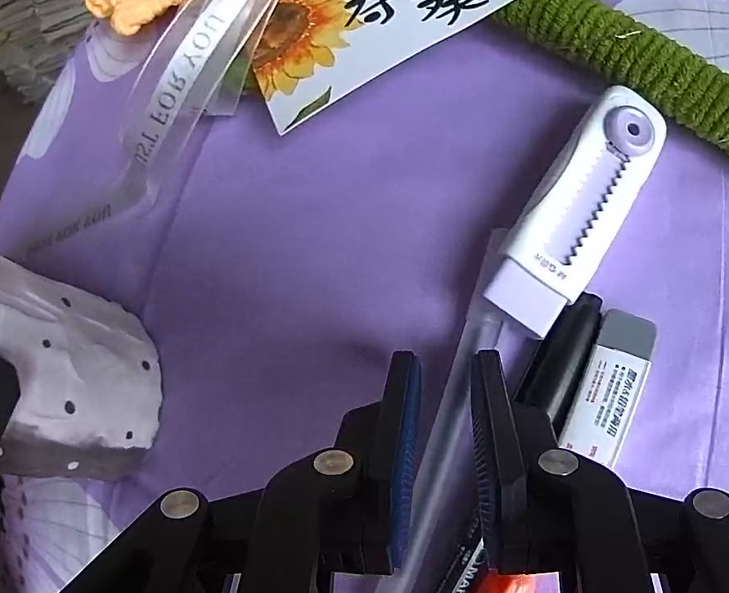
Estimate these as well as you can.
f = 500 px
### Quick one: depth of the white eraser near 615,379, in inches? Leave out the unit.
4.4

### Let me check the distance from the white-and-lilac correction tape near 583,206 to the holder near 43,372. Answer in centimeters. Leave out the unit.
15.7

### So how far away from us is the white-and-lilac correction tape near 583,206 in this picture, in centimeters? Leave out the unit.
11.8

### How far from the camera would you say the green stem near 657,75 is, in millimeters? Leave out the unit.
117

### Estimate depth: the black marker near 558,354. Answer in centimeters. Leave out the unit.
12.0

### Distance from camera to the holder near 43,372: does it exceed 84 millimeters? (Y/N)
Y

